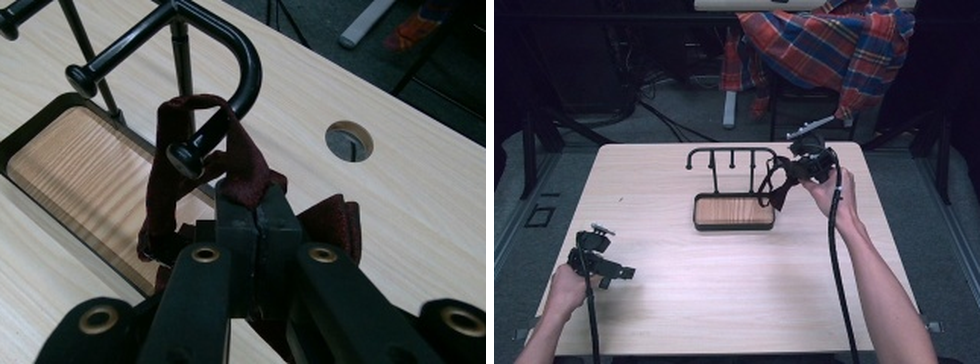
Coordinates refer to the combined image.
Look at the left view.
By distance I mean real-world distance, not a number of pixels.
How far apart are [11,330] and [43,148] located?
0.155 metres

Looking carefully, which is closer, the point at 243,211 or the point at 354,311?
the point at 354,311

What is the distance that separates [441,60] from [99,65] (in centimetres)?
153.7

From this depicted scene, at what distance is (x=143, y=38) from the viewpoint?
4.79 inches

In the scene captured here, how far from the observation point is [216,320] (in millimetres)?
54

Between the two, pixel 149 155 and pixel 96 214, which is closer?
pixel 96 214

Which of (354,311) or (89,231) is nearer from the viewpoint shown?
(354,311)

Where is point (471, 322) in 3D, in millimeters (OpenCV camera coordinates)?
(39, 24, 60)

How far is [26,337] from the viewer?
234 mm

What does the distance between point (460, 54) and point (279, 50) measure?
1.316 meters

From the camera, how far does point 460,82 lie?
130.0 cm

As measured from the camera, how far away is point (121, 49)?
11.6cm

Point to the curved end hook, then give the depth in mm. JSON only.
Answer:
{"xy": [187, 159], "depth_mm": 79}

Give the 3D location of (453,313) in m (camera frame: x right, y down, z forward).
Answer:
(0.036, 0.023, 0.060)

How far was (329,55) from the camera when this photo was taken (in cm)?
126.7

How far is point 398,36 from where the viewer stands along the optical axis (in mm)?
1099

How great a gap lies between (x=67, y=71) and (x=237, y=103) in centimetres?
6.3

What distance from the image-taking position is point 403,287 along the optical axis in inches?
11.37
